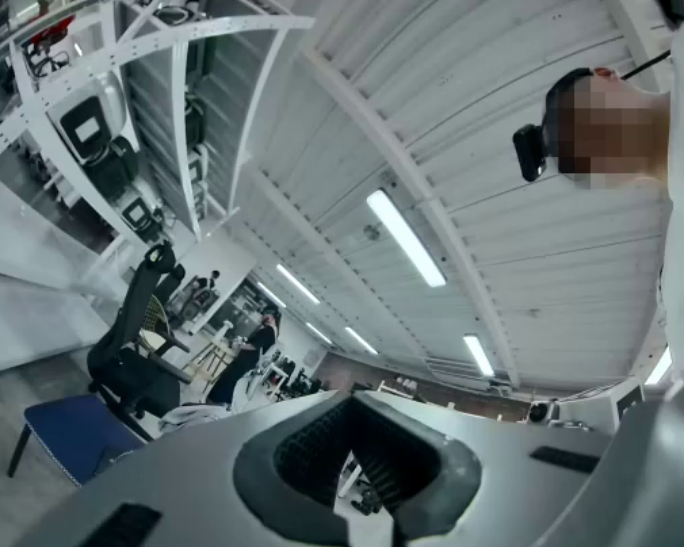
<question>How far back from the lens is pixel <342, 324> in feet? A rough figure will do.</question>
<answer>16 feet</answer>
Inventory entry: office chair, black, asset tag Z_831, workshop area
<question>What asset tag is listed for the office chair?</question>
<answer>Z_831</answer>
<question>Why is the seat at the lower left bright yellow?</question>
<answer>It isn't yellow; it's blue.</answer>
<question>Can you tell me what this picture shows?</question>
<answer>It is a tilted wide-angle view of a workshop-like room with a white ribbed ceiling, tall shelving, chairs, a person wearing a head-mounted device close by and another person further back.</answer>
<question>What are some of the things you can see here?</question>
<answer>Chairs, metal shelving, ceiling lights, people</answer>
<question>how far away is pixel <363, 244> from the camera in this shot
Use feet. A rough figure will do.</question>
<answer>10 feet</answer>
